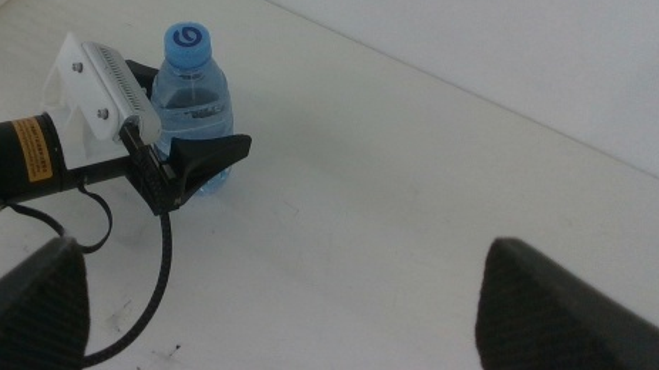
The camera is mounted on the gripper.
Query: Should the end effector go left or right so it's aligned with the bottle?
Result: left
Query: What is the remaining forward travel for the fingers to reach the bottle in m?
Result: 0.329 m
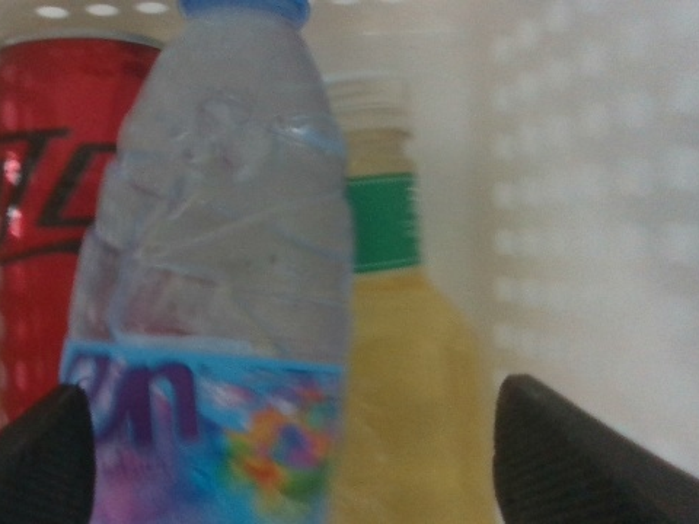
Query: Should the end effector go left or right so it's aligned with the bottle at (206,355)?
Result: left
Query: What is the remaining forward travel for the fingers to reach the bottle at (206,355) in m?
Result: 0.045 m
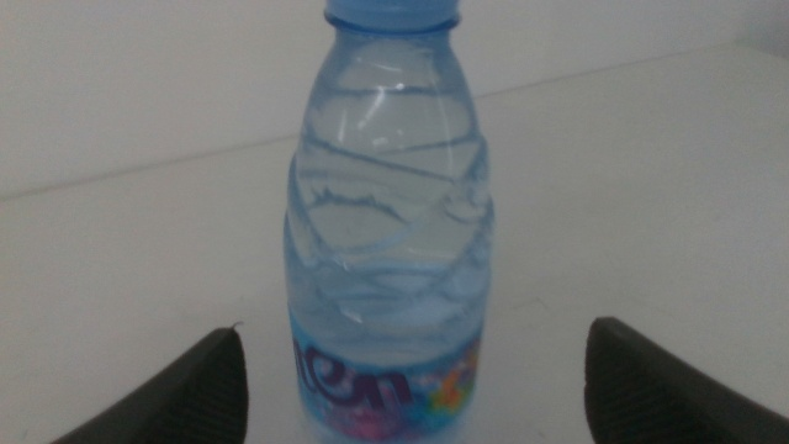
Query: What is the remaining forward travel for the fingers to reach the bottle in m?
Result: 0.210 m
